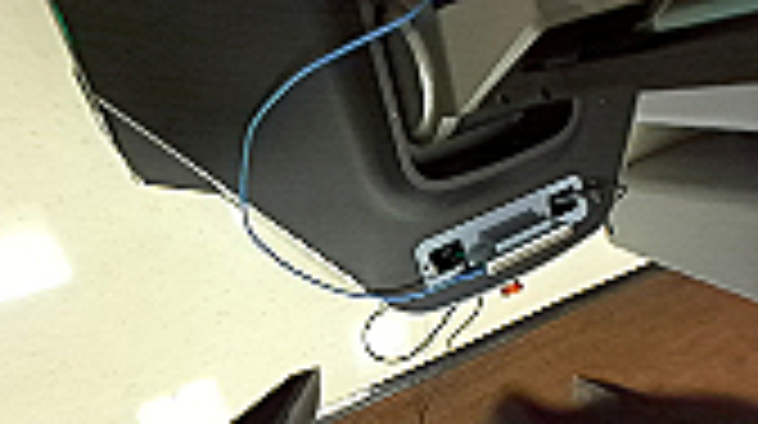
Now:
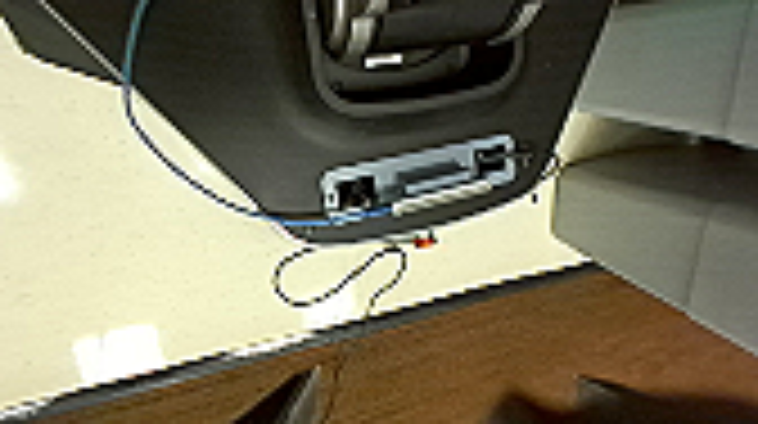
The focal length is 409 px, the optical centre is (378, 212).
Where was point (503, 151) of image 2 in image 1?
[573, 190]
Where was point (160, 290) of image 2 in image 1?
[249, 361]
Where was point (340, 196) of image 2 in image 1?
[433, 263]
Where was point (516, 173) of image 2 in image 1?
[589, 210]
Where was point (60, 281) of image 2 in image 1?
[162, 367]
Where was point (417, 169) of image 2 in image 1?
[498, 224]
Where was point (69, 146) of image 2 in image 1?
[158, 243]
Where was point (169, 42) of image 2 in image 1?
[274, 161]
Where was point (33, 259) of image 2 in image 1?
[137, 351]
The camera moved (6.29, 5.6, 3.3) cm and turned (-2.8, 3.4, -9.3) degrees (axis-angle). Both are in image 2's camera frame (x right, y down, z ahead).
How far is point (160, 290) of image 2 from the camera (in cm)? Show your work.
Match in image 1: (249, 361)
Lens distortion: small
Without the rotation = (249, 361) rotated by (2.8, -3.4, 9.3) degrees = (203, 317)
Shift in x = 203 - 160 = 43 px
Pixels from centre = 203 - 378 = -175 px
Depth = (focal length × move right - pixels from centre × move ahead) / shift = (409 × 6.29 - (-175) × 3.3) / 43 = (2572.61 - (-577.5)) / 43 = 3150.11 / 43 = 73.3 cm
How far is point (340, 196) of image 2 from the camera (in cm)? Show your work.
Match in image 1: (433, 263)
Lens distortion: small
Without the rotation = (433, 263) rotated by (2.8, -3.4, 9.3) degrees = (401, 249)
Shift in x = 401 - 340 = 61 px
Pixels from centre = 401 - 378 = 23 px
Depth = (focal length × move right - pixels from centre × move ahead) / shift = (409 × 6.29 - 23 × 3.3) / 61 = (2572.61 - 75.9) / 61 = 2496.71 / 61 = 40.9 cm
